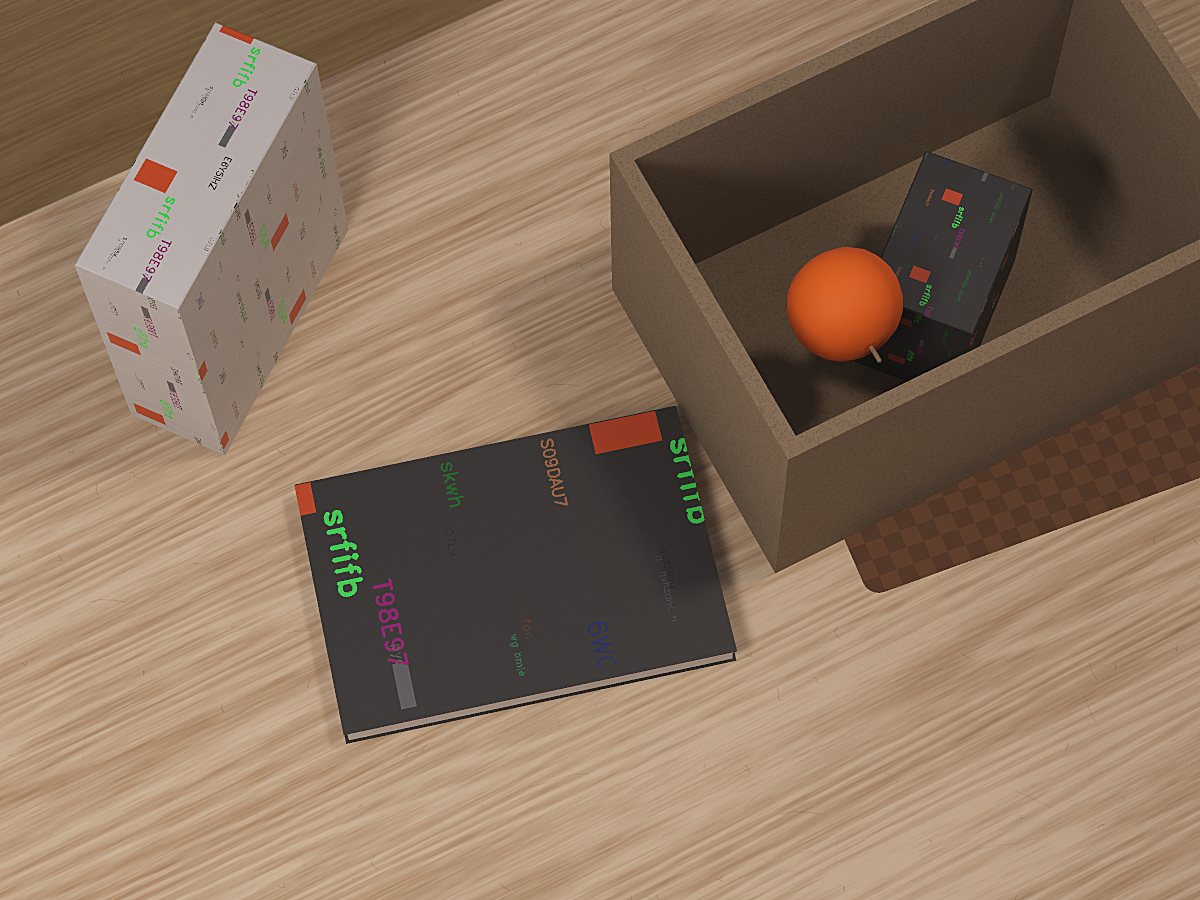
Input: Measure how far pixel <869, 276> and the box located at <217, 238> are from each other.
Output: 0.35 m
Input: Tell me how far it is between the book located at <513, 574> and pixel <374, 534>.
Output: 0.08 m
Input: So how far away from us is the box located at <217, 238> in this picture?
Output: 1.65 m
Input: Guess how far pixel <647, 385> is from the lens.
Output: 1.84 m
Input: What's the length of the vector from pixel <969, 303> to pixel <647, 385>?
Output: 0.20 m
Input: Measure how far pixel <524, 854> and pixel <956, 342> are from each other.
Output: 0.37 m
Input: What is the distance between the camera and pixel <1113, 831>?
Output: 1.73 m
